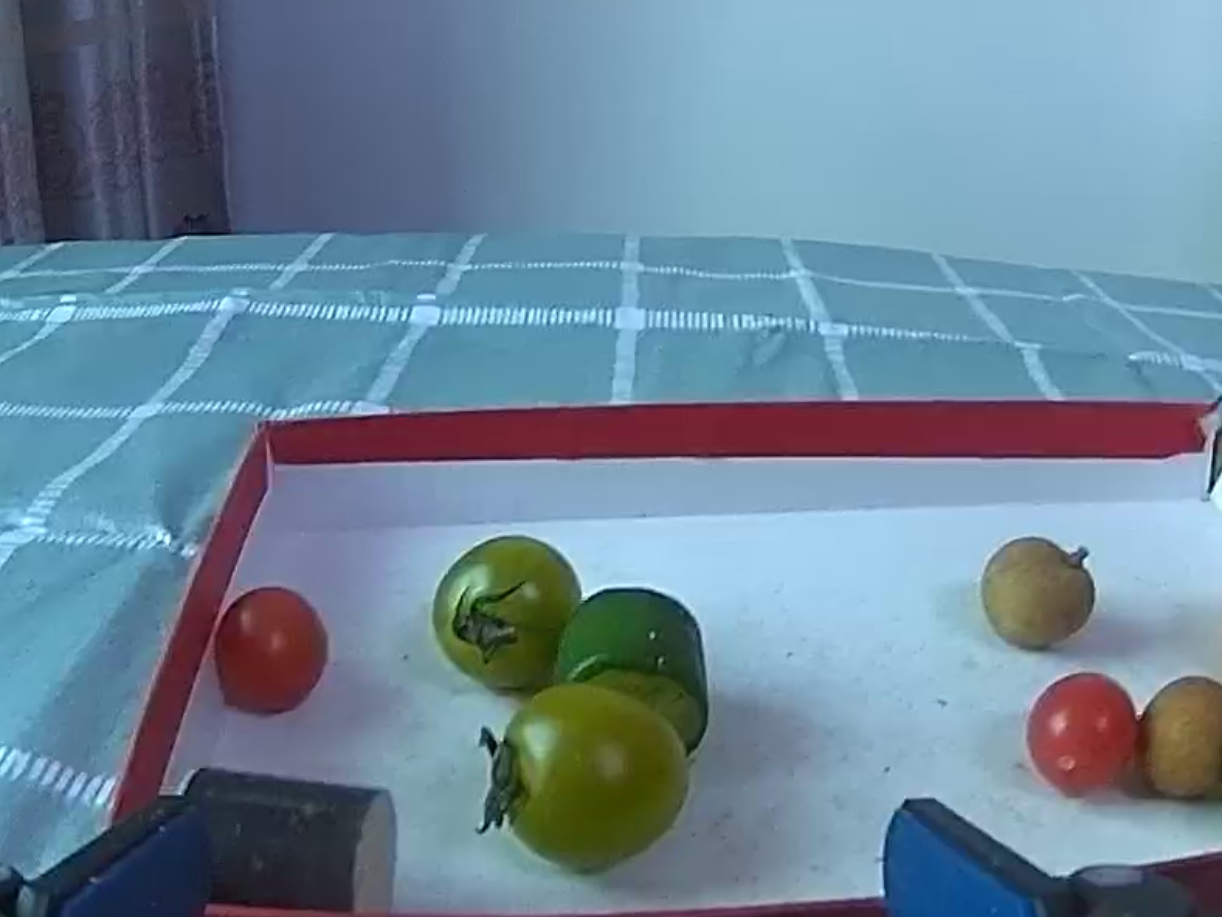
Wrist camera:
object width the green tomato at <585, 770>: 3.7 cm
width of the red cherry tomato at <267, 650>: 2.6 cm
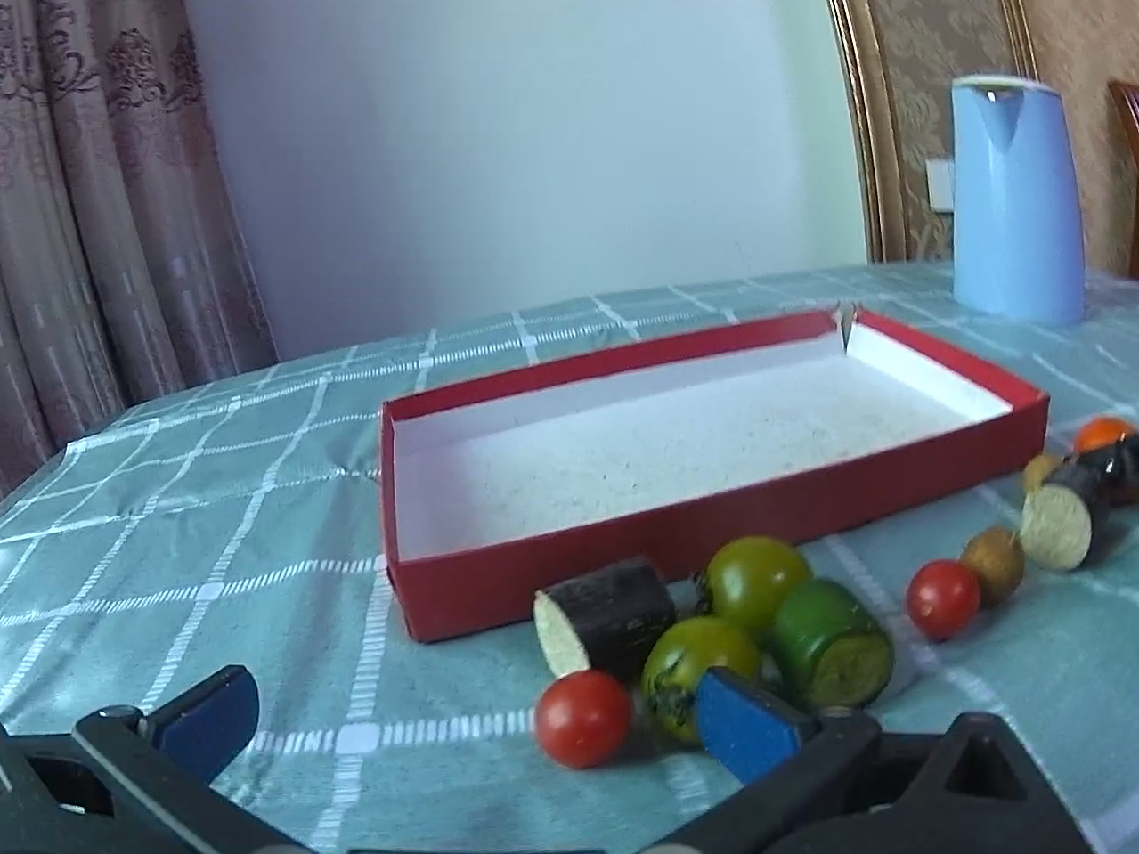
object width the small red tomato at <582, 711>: 2.6 cm
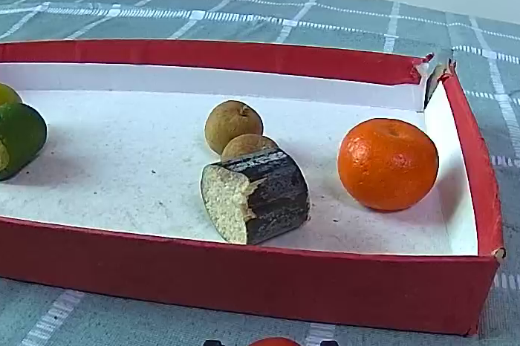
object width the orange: 4.5 cm
